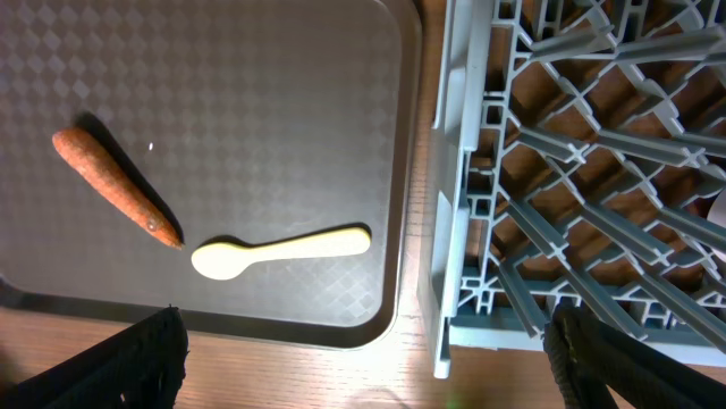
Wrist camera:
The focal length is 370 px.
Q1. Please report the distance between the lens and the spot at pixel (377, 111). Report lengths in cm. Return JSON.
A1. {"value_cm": 27.4}

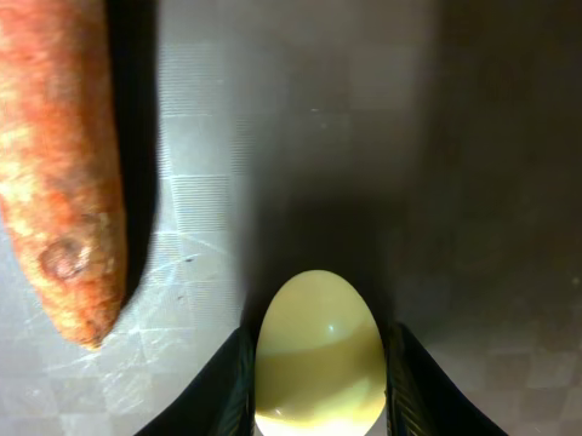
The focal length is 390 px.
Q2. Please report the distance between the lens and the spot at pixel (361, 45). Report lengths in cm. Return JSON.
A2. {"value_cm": 7.4}

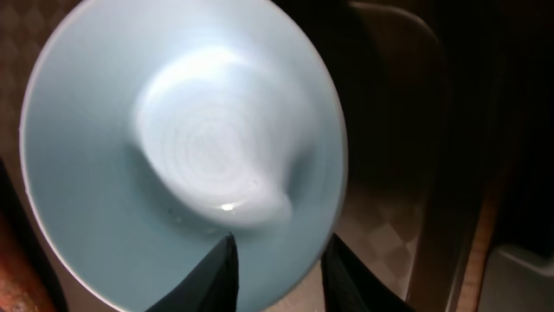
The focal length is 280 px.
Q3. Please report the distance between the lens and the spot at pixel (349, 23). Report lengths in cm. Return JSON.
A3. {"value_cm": 12.3}

